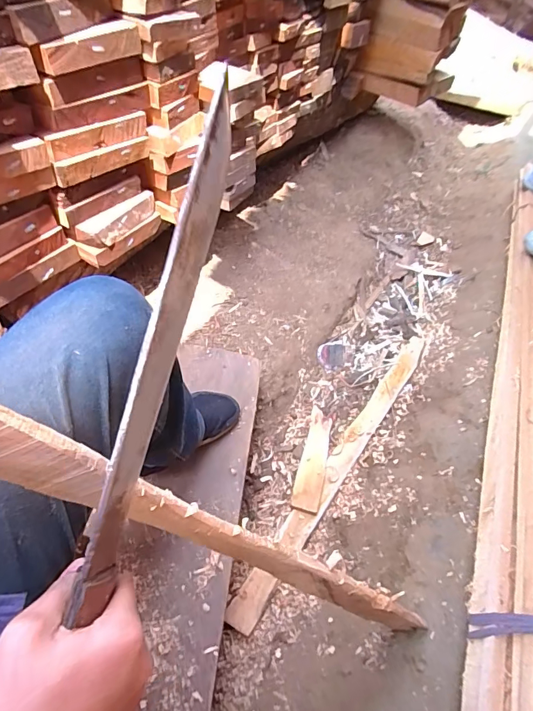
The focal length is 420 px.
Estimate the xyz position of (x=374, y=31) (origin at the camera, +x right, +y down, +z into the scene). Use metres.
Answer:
(0.384, -1.155, 1.488)

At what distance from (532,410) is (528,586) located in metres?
0.34

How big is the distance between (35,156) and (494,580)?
1020 millimetres

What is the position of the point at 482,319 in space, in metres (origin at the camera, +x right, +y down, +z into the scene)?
(0.631, -0.105, 1.219)

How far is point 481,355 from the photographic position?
1.12m

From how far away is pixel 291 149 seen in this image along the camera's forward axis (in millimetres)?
1606

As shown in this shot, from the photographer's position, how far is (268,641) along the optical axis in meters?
0.78

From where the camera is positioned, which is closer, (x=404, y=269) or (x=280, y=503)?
(x=280, y=503)

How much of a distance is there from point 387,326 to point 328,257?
12.13 inches

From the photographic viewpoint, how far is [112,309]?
1.201 ft

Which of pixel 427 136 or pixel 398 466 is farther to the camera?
pixel 427 136

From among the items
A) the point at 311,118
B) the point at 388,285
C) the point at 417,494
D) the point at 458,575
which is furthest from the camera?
the point at 311,118

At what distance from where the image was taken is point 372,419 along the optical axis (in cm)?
104.4

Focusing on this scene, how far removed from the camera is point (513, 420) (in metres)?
0.84

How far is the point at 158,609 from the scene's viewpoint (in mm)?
641

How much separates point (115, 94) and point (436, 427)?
0.98 meters

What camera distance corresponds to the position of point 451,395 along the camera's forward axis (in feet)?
3.48

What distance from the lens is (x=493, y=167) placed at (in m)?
1.79

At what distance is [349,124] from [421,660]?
1.89 m

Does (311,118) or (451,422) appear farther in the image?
(311,118)

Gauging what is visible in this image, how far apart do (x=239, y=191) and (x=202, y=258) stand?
843 millimetres

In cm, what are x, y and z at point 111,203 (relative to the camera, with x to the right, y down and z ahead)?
(-32.6, -31.9, 87.7)

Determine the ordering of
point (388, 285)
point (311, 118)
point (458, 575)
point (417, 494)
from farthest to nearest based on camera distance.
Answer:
point (311, 118), point (388, 285), point (417, 494), point (458, 575)
